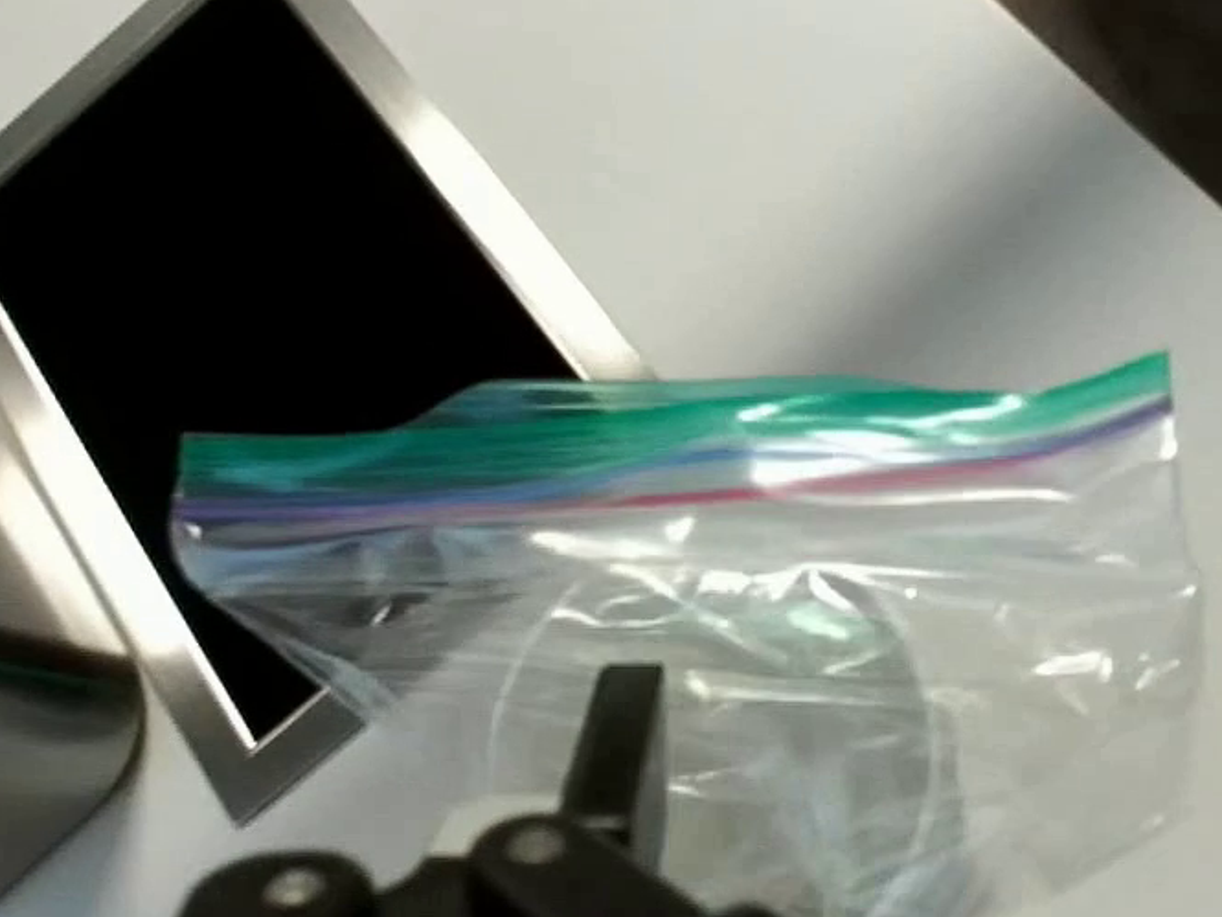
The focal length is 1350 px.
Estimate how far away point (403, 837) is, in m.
0.400
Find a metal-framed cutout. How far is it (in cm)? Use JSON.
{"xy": [230, 250], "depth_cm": 46.7}
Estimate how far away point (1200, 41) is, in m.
1.282
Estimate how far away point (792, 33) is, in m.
0.426
